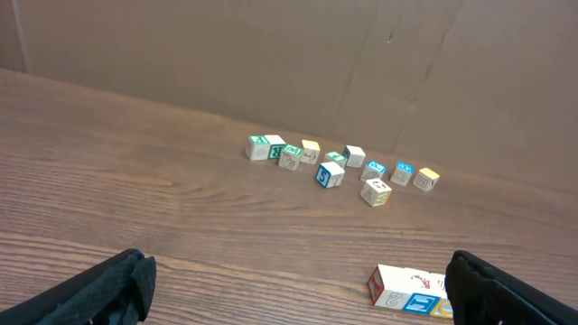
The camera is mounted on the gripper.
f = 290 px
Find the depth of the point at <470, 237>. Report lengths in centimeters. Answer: 45.0 centimeters
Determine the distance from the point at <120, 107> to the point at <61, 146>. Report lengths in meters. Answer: 0.162 meters
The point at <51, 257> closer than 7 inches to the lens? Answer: no
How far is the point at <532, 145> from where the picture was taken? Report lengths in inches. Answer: 26.2 inches
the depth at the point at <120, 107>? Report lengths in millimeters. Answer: 537 millimeters
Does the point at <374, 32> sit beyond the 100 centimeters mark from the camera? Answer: no
